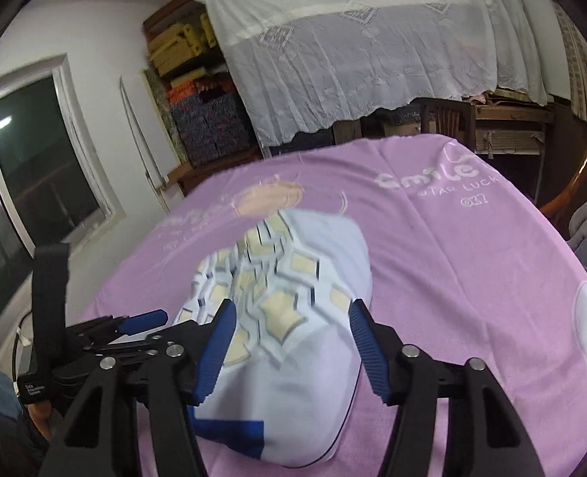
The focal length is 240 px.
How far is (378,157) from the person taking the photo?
1.814ft

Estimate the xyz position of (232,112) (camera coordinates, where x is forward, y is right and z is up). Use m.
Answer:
(1.333, -0.384, 0.799)

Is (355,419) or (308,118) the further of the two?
(308,118)

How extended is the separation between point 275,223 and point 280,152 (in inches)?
49.84

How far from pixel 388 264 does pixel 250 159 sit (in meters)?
1.278

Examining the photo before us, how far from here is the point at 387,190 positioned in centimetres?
40.2

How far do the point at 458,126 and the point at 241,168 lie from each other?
87.9 centimetres

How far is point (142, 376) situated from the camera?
0.196ft

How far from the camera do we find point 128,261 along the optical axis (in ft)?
1.557

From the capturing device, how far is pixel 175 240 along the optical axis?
19.00 inches

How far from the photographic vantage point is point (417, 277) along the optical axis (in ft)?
0.747

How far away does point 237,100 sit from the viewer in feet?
4.199

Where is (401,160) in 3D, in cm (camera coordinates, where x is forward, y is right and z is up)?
(50.7, 25.6, 18.5)

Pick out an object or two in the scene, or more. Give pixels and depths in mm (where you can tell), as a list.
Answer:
- window (34,176)
- garment (287,301)
- pink sheet (451,262): 229 mm

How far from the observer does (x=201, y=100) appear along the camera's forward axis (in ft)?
4.369

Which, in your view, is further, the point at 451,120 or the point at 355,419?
the point at 451,120

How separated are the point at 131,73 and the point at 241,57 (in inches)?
32.11

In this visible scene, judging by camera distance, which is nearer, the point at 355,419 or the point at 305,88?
the point at 355,419
